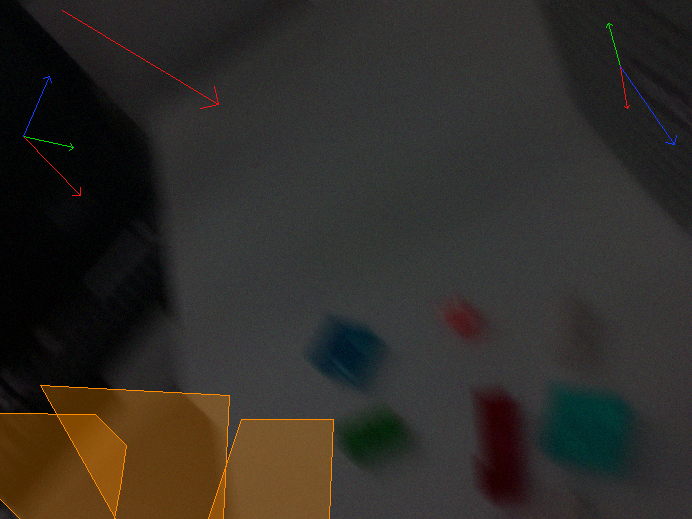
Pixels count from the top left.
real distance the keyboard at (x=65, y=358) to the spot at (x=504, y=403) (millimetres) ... 679
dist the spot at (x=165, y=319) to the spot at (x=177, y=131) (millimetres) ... 256
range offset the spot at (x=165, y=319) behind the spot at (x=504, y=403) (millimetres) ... 506
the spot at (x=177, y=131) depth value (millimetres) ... 670
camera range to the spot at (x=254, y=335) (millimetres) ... 439
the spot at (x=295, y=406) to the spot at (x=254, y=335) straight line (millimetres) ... 71
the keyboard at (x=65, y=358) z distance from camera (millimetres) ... 831
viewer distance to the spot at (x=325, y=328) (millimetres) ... 409
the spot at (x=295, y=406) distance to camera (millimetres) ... 386
